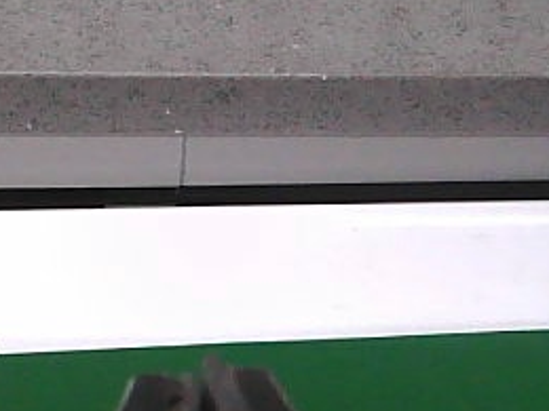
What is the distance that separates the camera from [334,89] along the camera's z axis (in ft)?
1.923

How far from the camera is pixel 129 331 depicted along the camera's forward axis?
54.1 cm

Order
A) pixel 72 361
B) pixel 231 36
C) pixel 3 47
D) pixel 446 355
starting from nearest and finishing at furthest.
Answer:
pixel 72 361 → pixel 446 355 → pixel 3 47 → pixel 231 36

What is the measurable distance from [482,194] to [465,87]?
0.310ft

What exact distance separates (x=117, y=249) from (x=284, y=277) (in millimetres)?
97

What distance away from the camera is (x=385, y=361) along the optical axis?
45.0 centimetres

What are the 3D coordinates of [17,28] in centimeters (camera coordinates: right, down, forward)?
(-14.7, -10.2, 58.5)

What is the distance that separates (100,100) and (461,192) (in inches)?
9.50

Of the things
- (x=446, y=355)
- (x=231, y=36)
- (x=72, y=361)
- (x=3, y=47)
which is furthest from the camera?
(x=231, y=36)

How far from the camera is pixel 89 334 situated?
21.11 inches

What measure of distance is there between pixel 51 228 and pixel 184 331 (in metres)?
0.112

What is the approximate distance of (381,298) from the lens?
0.584 m

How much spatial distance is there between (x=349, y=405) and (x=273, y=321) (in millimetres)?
138

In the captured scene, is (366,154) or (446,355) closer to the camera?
(446,355)

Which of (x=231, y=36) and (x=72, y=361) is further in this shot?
(x=231, y=36)

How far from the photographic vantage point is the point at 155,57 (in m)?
0.576

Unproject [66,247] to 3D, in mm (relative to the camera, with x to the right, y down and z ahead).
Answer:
(-119, 24, 587)

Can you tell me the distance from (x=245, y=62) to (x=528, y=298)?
207mm

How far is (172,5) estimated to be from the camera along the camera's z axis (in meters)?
0.626

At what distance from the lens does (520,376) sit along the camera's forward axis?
452 mm

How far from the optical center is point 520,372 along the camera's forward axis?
45.4cm

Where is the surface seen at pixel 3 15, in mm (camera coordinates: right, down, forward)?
(-158, -111, 594)

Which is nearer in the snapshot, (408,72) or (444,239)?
(408,72)
